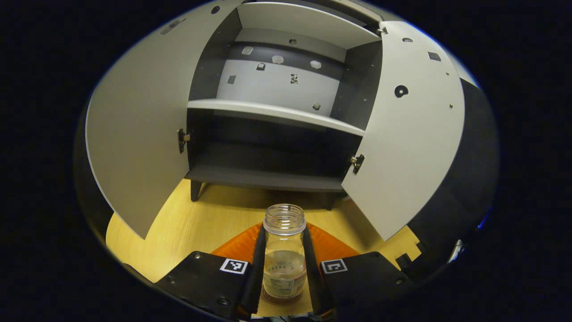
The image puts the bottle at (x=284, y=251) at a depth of 11 centimetres.
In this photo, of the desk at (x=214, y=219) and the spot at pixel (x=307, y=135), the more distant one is the spot at pixel (x=307, y=135).
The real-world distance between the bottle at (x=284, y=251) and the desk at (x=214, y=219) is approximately 31 centimetres.
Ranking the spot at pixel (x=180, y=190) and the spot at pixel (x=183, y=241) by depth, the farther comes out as the spot at pixel (x=180, y=190).
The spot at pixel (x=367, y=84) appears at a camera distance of 32 centimetres.
